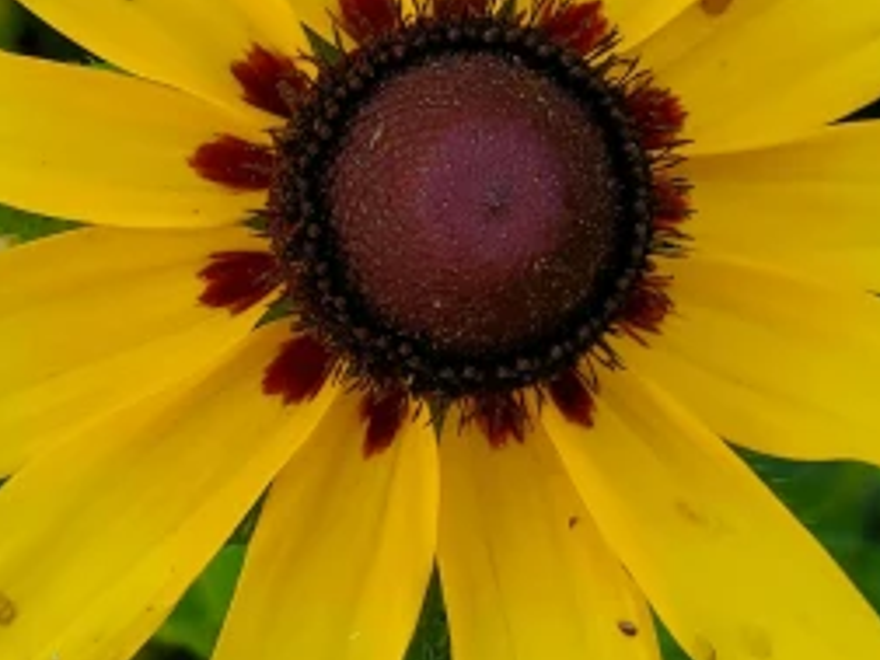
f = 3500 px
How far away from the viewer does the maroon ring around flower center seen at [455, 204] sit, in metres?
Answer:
0.184 metres or so.
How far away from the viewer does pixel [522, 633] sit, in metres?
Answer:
0.191 metres or so.
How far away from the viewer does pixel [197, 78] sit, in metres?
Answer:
0.186 metres or so.
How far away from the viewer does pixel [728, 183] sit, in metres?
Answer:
0.191 metres or so.
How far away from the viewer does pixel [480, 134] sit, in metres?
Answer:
0.185 metres or so.
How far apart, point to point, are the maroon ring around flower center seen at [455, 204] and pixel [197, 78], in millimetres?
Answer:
About 15 millimetres apart.
